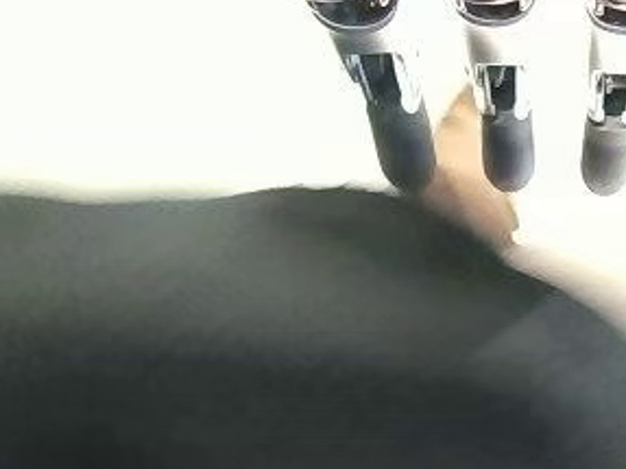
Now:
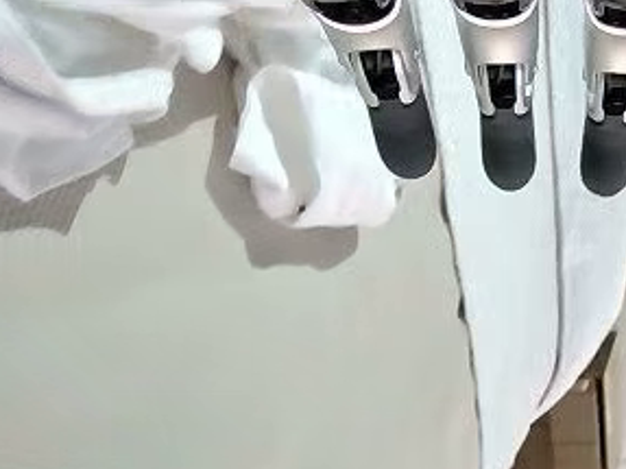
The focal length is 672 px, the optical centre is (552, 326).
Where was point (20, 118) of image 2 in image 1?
out of view
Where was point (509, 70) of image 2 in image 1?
on the gripper
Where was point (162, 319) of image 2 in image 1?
out of view
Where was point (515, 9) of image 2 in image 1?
on the gripper
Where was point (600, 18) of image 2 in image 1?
on the gripper
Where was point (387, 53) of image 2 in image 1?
on the gripper
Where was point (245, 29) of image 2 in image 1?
out of view
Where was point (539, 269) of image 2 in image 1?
out of view
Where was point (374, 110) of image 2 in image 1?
on the gripper
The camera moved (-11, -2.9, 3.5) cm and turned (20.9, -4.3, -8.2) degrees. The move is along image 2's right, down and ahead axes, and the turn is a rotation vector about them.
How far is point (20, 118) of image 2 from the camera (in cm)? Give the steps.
Match in image 1: out of view, so can't triangulate
Estimated depth ≈ 19.5 cm
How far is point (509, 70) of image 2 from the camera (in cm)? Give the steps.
Match in image 1: it moves with the camera, so can't triangulate
Estimated depth ≈ 13.4 cm
